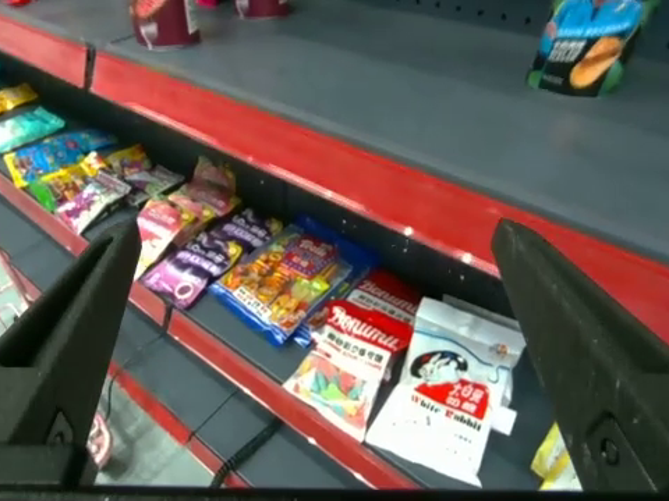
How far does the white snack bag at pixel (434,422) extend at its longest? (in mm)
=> around 214 mm
